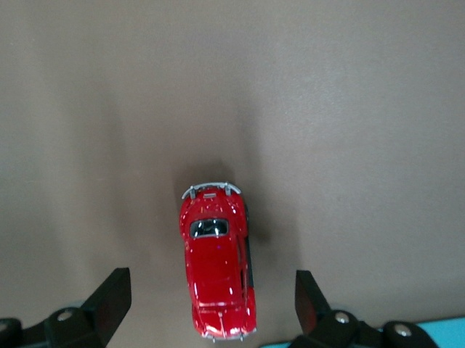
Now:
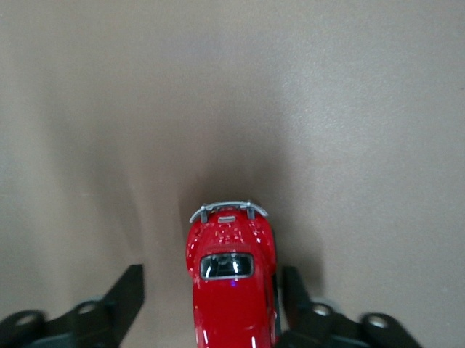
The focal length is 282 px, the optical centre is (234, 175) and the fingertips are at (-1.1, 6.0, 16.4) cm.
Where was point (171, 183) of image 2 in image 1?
[167, 169]
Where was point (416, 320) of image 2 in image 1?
[354, 272]
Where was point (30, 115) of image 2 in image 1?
[52, 112]
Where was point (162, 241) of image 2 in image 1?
[160, 215]
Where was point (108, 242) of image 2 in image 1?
[118, 218]
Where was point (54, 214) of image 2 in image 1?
[74, 195]
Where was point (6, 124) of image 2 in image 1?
[33, 119]
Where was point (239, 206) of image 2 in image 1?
[219, 186]
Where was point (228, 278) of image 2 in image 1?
[211, 236]
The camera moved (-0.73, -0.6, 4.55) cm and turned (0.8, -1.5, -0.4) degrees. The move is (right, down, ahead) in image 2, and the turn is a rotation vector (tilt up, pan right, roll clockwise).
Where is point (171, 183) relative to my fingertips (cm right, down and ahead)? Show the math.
In image 1: (167, 169)
Lens distortion: small
Without the rotation = (167, 169) rotated by (-0.8, 1.5, 0.4) degrees = (175, 173)
Parallax in y = 173 - 183 = -10 px
Pixels from centre = 173 - 175 = -2 px
Depth = (focal length * move down - pixels from centre * move ahead) / parallax = (282 * (-0.6) - (-2) * 4.55) / (-10) = (-169.2 - (-9.1)) / (-10) = -160.1 / (-10) = 16.0 cm
Right of the camera = (x - centre x) * depth / focal length = (171 - 234) * 16.0 / 282 = -3.6 cm
Down from the camera = (y - centre y) * depth / focal length = (183 - 175) * 16.0 / 282 = 0.5 cm
Offset = (right, down, depth) - fingertips = (-3.6, 0.5, 16.0) - (-1.1, 6.0, 16.4) = (-2.5, -5.5, -0.4) cm
Is that point where the fingertips would close? no
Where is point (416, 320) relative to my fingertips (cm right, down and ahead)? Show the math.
In image 1: (354, 272)
Lens distortion: small
Without the rotation = (354, 272) rotated by (-0.8, 1.5, 0.4) degrees = (363, 278)
Parallax in x = 363 - 416 = -53 px
Pixels from centre = 363 - 234 = 129 px
Depth = (focal length * move right - pixels from centre * move ahead) / parallax = (282 * (-0.73) - 129 * 4.55) / (-53) = (-205.86 - 586.95) / (-53) = -792.81 / (-53) = 15.0 cm
Right of the camera = (x - centre x) * depth / focal length = (416 - 234) * 15.0 / 282 = 9.7 cm
Down from the camera = (y - centre y) * depth / focal length = (320 - 175) * 15.0 / 282 = 7.7 cm
Offset = (right, down, depth) - fingertips = (9.7, 7.7, 15.0) - (-1.1, 6.0, 16.4) = (10.8, 1.7, -1.4) cm
Is that point where the fingertips would close? no
